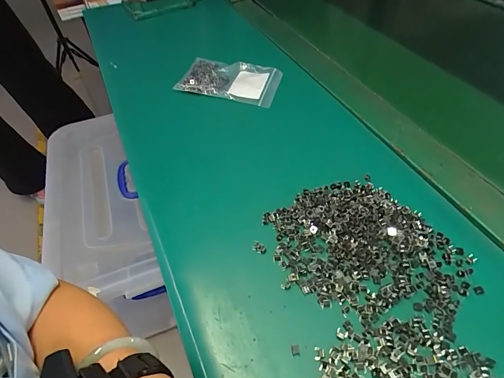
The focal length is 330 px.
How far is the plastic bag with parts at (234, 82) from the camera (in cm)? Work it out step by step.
Opposite edges: (186, 72), (277, 89)
Actual size ≈ 14.7 cm
Size in pixels = √((277 - 186)² + (89 - 72)²) = 93 px
Distance = focal length × actual size / size in pixels = 330 × 14.7 / 93 = 52.2 cm
